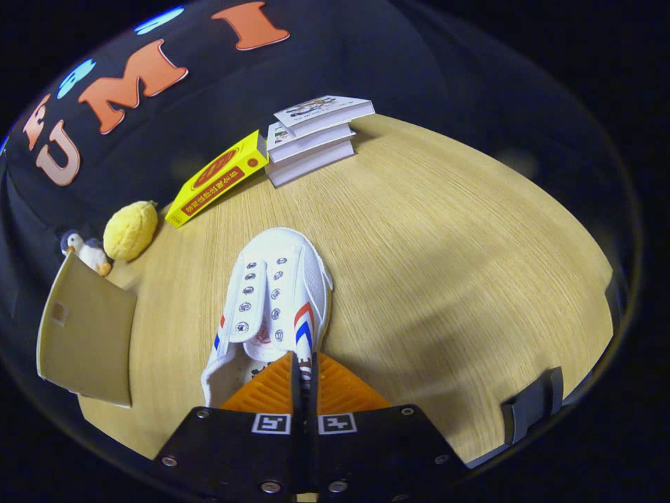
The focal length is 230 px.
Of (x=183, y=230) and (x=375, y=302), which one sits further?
(x=183, y=230)

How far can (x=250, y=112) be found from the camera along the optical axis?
1.662ft

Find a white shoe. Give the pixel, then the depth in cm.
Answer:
[273, 300], 16.4 cm

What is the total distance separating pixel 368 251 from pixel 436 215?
8.9 centimetres

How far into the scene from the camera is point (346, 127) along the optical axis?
12.85 inches

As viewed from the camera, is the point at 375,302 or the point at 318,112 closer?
the point at 375,302

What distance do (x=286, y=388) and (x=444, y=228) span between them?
207 mm

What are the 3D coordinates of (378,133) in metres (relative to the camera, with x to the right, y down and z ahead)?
(0.098, -0.278, 0.410)

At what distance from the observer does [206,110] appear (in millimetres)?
452

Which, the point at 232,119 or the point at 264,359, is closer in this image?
the point at 264,359

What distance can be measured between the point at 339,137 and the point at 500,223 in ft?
0.93

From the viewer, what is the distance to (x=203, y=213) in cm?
41.1

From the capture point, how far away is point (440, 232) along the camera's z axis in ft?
0.69

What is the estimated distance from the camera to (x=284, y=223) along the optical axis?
297 mm

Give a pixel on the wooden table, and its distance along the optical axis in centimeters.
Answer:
[443,265], 18.3 centimeters

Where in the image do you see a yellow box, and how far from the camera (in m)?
[216, 178], 0.356 m

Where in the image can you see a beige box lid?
(85, 335)

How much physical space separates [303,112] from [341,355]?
1.510 ft

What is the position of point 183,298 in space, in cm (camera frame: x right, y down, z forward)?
(-20.4, 7.3, 25.4)

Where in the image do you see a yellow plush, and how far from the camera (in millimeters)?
(130, 230), 357 millimeters

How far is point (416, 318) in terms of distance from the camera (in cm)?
15.9

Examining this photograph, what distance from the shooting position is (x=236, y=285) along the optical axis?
17.4 centimetres
